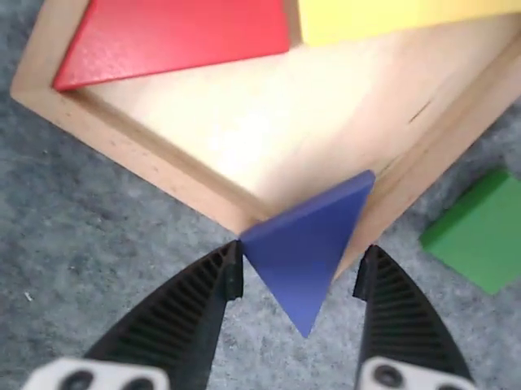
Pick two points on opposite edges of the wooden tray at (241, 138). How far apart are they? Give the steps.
Physical size ≈ 13.1 cm
Opposite edges: (47, 118), (468, 146)
Size in the image = √((468 - 47)² + (146 - 118)²) = 422 px
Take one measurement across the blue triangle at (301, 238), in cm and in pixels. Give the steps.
Physical size ≈ 2.8 cm
Opposite edges: (263, 222), (342, 255)
Size in the image = √((342 - 263)² + (255 - 222)²) = 86 px
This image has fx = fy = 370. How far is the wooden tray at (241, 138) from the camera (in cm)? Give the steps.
Depth = focal length · physical size / size in the image = 370 · 13.1 / 422 = 11.5 cm
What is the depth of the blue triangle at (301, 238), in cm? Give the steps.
Depth = focal length · physical size / size in the image = 370 · 2.8 / 86 = 12.0 cm
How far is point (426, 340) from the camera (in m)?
0.084
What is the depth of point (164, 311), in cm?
9.4
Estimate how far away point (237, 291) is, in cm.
11.8
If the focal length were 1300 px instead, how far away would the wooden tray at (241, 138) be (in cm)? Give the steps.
Depth = focal length · physical size / size in the image = 1300 · 13.1 / 422 = 40.4 cm
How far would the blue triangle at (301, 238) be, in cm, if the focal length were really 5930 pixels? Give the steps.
Depth = focal length · physical size / size in the image = 5930 · 2.8 / 86 = 193.1 cm
